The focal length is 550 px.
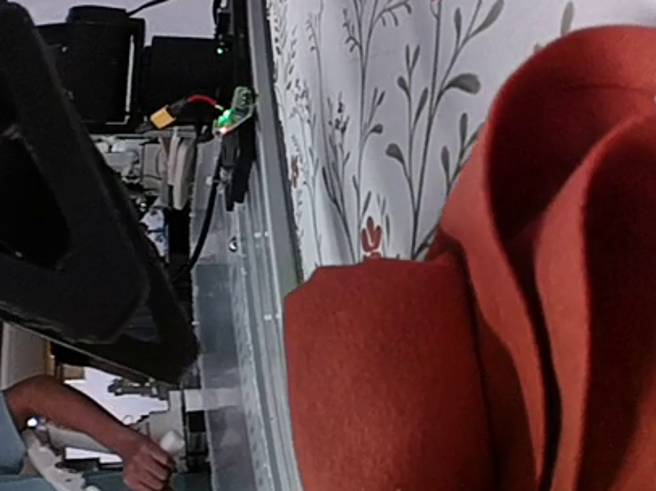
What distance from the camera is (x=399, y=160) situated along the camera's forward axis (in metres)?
0.136

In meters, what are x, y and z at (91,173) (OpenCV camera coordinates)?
(-0.048, -0.015, 0.106)

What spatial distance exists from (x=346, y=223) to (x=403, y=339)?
0.306ft

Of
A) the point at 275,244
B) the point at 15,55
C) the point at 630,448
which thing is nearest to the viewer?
the point at 630,448

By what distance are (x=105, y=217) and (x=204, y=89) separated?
0.282 metres

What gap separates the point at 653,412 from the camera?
57 mm

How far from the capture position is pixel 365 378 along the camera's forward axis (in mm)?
82

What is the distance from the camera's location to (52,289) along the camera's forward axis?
100 millimetres

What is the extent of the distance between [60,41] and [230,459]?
35.7 centimetres

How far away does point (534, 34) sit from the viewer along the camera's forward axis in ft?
0.280

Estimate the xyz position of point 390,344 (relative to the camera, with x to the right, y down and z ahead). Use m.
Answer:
(0.009, 0.015, 0.082)

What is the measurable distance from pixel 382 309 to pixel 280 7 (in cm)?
23.9

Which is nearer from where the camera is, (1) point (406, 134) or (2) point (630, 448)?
(2) point (630, 448)

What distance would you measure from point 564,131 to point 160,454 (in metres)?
0.877

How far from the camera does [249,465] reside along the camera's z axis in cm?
35.1

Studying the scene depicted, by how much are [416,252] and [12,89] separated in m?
0.099

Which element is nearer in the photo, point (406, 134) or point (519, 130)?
point (519, 130)

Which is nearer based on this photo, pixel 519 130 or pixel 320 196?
pixel 519 130

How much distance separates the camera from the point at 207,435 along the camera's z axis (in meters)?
0.679

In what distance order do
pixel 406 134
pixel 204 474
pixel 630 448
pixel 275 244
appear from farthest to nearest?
pixel 204 474 → pixel 275 244 → pixel 406 134 → pixel 630 448

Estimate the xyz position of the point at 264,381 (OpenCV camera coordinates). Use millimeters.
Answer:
(-36, 74, 294)

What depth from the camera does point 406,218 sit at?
13.3 cm

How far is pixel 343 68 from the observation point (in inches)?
7.04
